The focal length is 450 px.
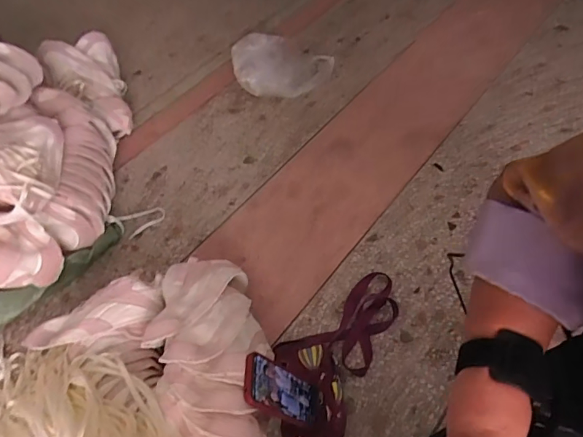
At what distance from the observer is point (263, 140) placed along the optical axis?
122.4 cm

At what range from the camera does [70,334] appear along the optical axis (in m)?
0.738

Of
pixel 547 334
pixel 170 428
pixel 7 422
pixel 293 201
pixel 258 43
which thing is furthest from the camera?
pixel 258 43

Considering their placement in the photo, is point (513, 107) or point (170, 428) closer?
point (170, 428)

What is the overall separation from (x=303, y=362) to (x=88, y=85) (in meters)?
0.911

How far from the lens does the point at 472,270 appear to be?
32.8 centimetres

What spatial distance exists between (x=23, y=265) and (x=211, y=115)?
62.5 cm

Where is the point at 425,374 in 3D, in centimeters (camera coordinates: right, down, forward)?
(24.0, 27.9, 76.3)

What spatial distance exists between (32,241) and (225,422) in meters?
0.561

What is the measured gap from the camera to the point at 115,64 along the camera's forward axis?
4.359ft

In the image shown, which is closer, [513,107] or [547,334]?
[547,334]

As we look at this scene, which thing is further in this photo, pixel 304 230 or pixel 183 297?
pixel 304 230

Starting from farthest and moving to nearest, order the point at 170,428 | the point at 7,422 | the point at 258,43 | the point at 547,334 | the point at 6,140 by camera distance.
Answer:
1. the point at 258,43
2. the point at 6,140
3. the point at 7,422
4. the point at 170,428
5. the point at 547,334

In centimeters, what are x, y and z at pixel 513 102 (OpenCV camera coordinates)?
(59.8, -31.2, 115.9)

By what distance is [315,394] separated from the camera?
29.48 inches

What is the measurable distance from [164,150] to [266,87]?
335mm

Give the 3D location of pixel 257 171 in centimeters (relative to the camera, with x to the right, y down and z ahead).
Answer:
(-8.2, -11.9, 115.7)

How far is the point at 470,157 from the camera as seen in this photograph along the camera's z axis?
1071 mm

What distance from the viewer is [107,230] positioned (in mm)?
1049

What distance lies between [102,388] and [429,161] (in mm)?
840

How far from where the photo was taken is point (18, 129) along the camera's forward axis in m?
0.927

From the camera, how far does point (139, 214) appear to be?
1119 millimetres

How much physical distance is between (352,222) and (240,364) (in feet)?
1.575
